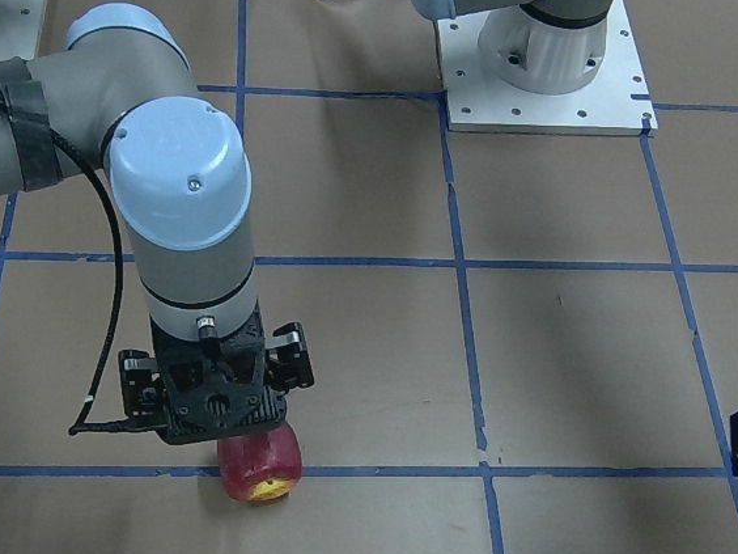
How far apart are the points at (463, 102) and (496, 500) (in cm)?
49.0
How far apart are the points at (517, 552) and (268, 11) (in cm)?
73.4
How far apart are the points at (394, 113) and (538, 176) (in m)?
0.185
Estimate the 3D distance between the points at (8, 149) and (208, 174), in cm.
14.0
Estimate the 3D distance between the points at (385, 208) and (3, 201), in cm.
41.9
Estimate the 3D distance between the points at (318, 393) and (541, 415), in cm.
22.0
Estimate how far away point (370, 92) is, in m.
1.095
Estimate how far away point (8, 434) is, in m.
0.862
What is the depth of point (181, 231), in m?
0.508
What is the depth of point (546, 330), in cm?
94.6
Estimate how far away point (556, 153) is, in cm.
106.4
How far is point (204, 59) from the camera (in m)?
1.106
